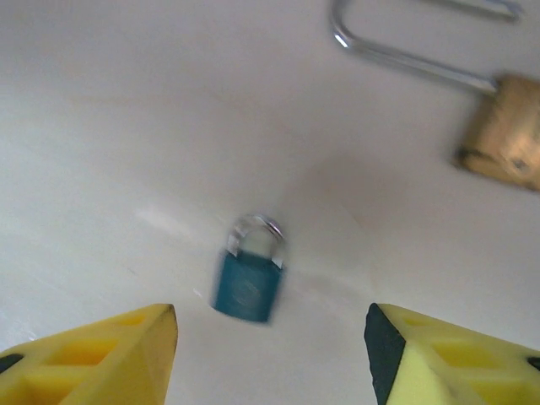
- In this image, is the small teal padlock narrower than 1.1 centimetres? Format: JSON
- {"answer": false}
- Estimate the distance between the camera and the small teal padlock. [cm] Format: JSON
- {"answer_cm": 12.7}
- What length does the small teal padlock have? [cm] Format: JSON
- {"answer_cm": 4.2}
